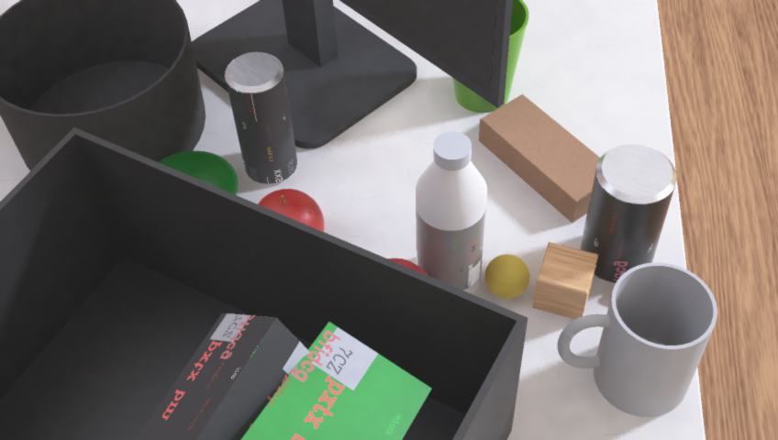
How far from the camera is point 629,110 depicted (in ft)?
3.430

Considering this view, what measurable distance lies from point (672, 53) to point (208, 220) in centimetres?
165.3

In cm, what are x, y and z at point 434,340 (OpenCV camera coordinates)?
(3.5, 9.2, 76.7)

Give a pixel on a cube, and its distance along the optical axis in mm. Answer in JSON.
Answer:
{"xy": [564, 280], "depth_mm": 861}

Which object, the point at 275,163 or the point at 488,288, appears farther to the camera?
the point at 275,163

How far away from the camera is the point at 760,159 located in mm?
2023

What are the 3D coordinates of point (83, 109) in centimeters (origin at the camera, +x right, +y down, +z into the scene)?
(-32.3, -11.7, 106.5)

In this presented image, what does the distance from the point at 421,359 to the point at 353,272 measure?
0.330 feet

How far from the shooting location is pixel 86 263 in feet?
2.931

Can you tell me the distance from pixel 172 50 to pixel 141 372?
375 millimetres

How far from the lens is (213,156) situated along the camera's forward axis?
0.980m

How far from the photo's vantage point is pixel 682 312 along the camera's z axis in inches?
32.29

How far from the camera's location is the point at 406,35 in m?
0.902

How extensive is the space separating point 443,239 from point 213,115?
347 millimetres

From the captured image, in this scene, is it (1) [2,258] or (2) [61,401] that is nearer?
(1) [2,258]

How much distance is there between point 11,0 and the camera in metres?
1.187

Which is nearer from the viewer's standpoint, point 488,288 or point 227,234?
point 227,234

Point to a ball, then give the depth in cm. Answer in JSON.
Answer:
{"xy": [506, 276], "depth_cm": 87.6}

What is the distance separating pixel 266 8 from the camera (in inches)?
45.22
